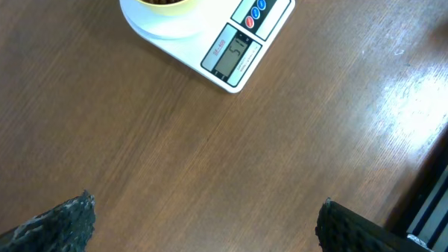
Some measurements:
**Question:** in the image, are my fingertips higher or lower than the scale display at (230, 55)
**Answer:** Lower.

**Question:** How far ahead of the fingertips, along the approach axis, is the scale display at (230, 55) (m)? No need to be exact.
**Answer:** Approximately 0.25m.

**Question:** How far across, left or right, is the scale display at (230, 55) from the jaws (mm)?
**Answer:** 27mm to the right.

